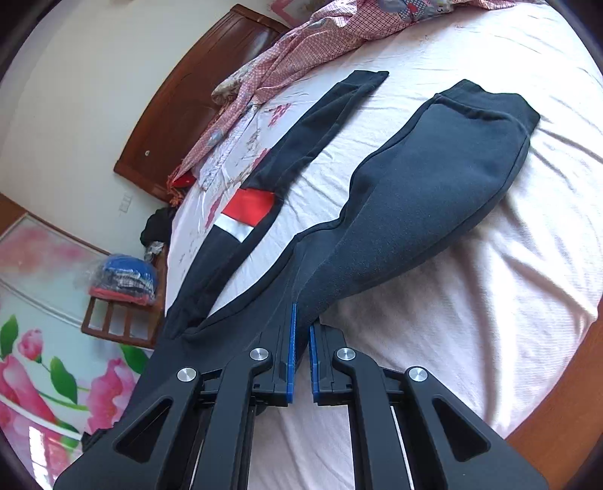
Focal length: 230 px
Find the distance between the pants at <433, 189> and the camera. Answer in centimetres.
Around 13.1 centimetres.
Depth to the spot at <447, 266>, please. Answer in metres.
0.152 metres or so.
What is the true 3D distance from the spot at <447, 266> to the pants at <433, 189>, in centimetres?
Roughly 6.1 centimetres in a straight line.
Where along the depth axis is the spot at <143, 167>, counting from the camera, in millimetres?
The camera is 1418 millimetres from the spot at <143, 167>.
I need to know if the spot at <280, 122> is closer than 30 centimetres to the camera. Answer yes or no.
no
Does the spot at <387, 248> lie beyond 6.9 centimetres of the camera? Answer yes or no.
yes
